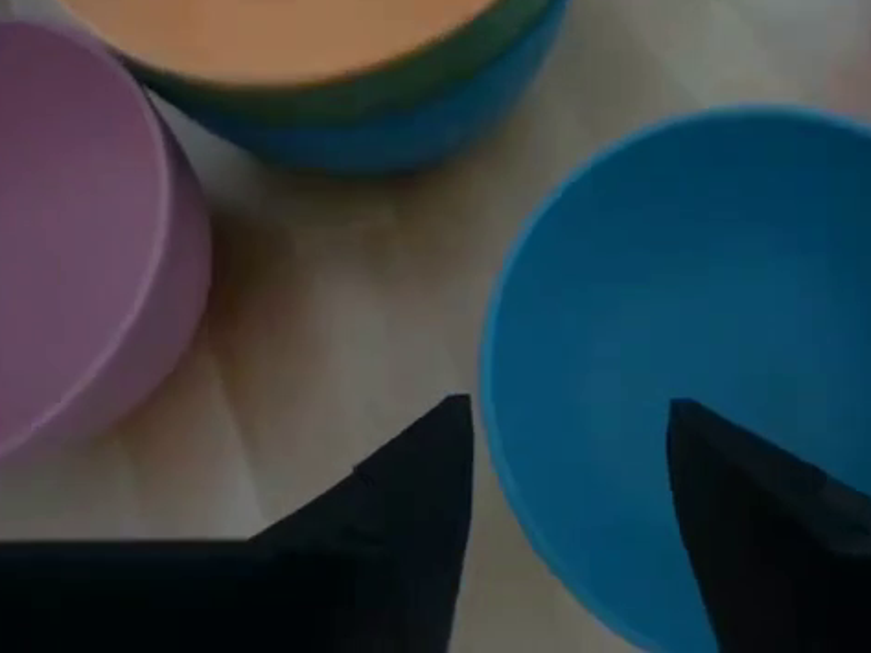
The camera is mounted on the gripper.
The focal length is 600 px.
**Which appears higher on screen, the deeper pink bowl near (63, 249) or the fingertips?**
the deeper pink bowl near (63, 249)

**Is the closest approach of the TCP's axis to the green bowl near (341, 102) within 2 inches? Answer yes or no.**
no

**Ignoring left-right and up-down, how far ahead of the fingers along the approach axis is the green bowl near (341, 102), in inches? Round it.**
3 inches

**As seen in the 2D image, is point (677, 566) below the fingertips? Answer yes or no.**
yes

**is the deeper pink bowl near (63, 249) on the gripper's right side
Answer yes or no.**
no

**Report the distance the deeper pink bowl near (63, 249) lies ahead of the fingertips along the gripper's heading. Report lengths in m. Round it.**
0.13 metres

